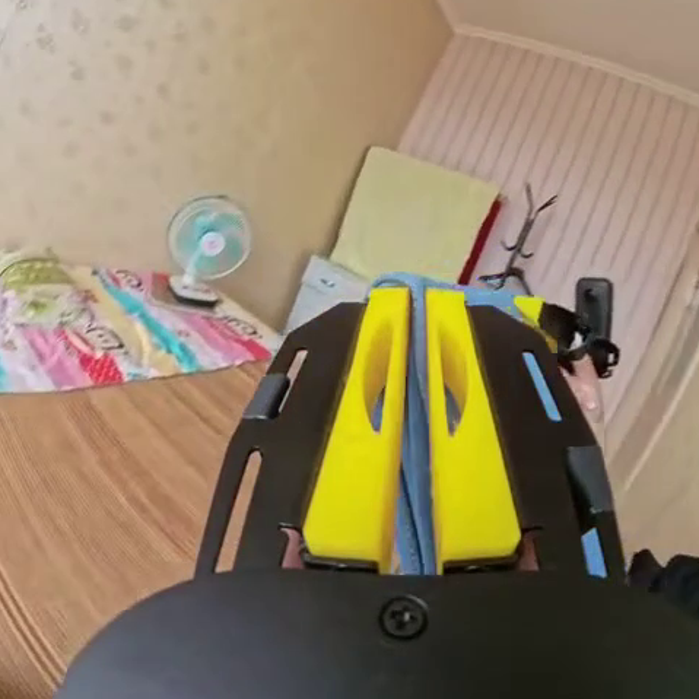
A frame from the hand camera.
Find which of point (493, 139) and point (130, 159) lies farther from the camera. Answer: point (493, 139)
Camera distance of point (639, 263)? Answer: approx. 2.41m
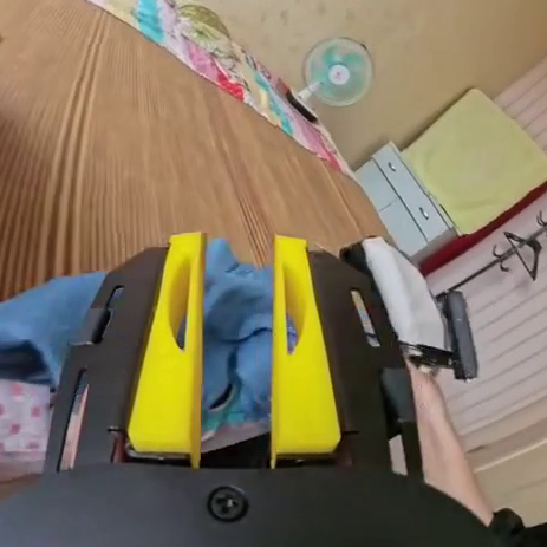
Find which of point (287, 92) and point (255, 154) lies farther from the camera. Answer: point (287, 92)
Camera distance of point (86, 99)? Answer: approx. 0.43m
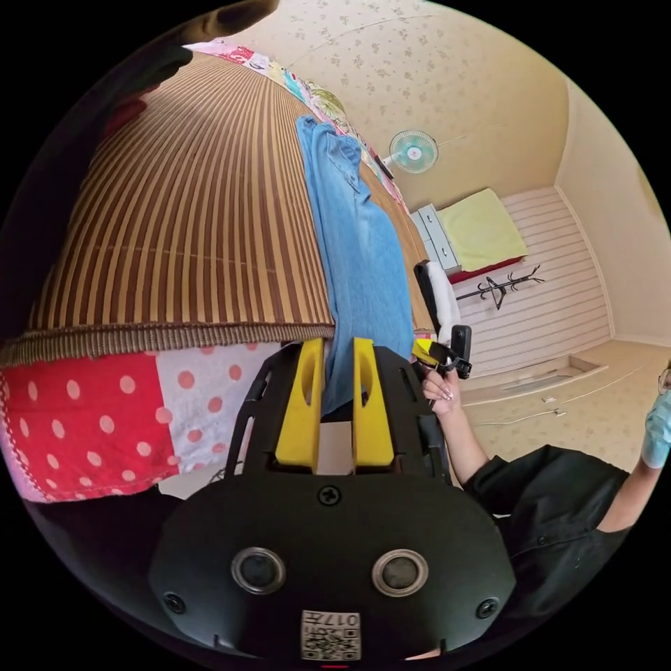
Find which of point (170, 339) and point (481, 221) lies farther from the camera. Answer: point (481, 221)
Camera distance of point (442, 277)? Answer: approx. 0.80m
